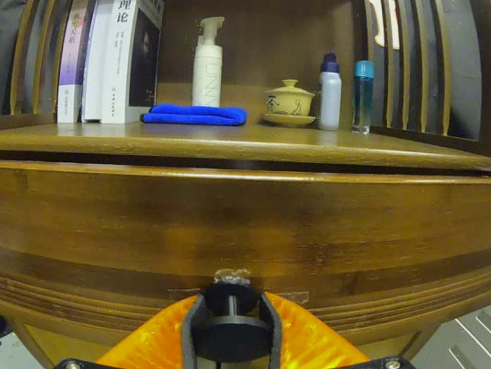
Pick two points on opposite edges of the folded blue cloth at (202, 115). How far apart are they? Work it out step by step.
True size ≈ 13.8 cm
Opposite edges: (146, 113), (246, 117)
Apparent size = sqrt((246 - 146)^2 + (117 - 113)^2) = 100 px
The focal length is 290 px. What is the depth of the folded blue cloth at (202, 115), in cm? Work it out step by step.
Distance = focal length * true size / apparent size = 290 * 13.8 / 100 = 40.0 cm
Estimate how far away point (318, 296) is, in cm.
15.8
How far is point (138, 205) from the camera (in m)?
0.143
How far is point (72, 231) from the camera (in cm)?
14.7
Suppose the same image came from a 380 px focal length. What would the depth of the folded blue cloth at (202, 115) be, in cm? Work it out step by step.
Distance = focal length * true size / apparent size = 380 * 13.8 / 100 = 52.4 cm
